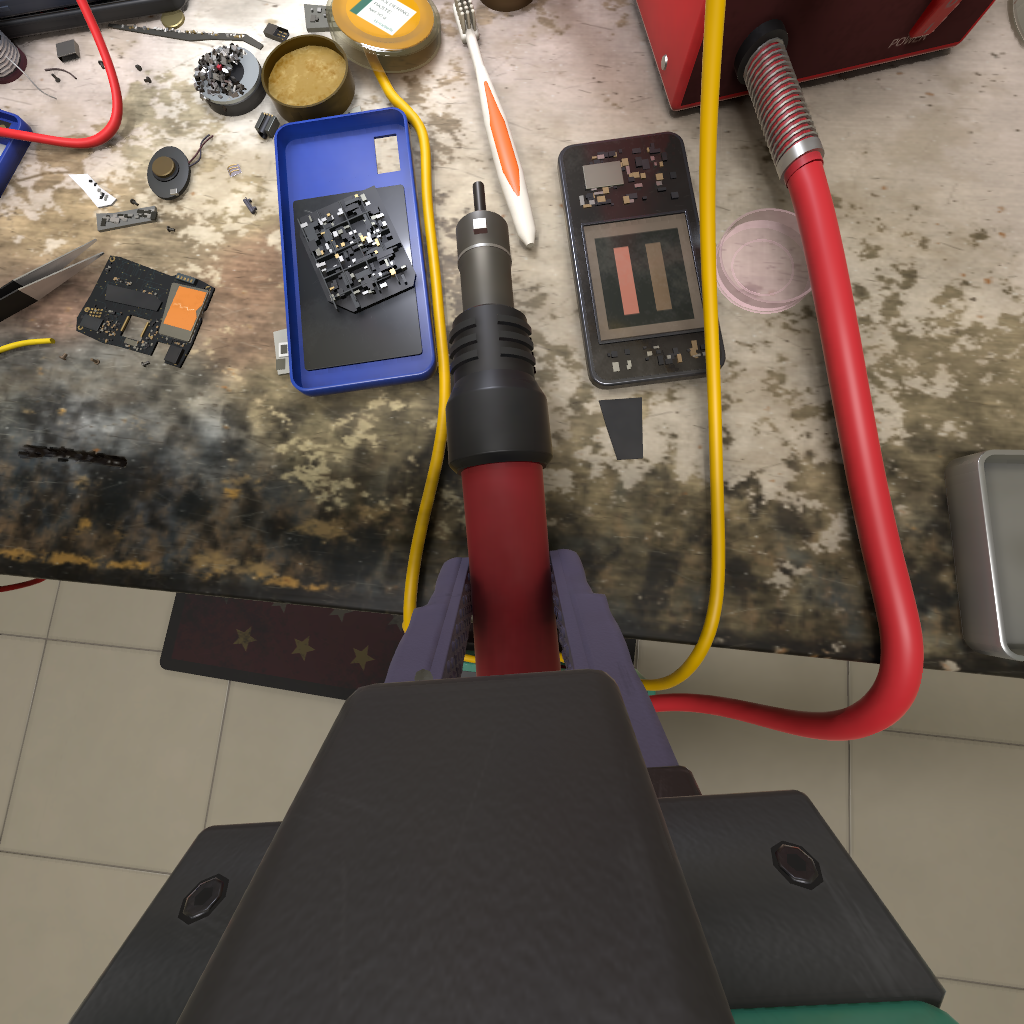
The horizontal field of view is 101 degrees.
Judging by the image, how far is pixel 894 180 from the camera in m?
0.22

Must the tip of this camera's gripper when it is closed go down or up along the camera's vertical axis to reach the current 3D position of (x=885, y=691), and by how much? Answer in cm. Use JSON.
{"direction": "down", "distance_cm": 5.5}

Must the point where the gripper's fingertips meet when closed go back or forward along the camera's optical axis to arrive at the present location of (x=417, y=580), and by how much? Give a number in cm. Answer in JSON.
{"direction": "forward", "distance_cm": 2.8}

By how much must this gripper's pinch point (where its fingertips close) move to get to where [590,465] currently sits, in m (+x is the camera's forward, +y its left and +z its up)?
(0.040, -0.039, 0.047)

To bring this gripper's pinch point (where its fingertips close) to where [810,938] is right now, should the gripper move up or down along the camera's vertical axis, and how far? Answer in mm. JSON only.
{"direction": "down", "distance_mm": 17}

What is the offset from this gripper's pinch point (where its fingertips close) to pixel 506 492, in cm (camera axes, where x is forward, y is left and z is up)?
(-2.4, 0.2, 3.1)

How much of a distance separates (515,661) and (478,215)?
0.529 feet

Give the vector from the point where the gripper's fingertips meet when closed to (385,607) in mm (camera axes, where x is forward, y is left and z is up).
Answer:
(35, 61, -22)

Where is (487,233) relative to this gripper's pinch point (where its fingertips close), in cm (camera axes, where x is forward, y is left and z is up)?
(-1.2, 0.9, 12.7)

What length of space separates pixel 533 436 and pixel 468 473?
0.03 meters

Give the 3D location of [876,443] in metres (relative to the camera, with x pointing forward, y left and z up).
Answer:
(0.186, -0.163, 0.031)

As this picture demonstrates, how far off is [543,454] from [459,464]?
0.098 feet

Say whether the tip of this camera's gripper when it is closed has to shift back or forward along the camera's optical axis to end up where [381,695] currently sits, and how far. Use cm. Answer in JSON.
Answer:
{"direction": "back", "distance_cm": 12.1}

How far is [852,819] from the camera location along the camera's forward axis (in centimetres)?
86.4

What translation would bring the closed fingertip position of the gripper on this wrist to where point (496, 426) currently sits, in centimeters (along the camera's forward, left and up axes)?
(-2.7, 0.5, 5.3)

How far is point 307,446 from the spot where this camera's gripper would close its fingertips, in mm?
128

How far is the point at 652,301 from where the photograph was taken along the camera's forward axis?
210 millimetres

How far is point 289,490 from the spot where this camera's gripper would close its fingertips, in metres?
0.13

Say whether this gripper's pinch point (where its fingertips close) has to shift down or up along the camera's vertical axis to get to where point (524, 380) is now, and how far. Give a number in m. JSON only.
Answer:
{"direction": "up", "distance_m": 0.070}

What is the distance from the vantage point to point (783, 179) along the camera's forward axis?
0.654 feet
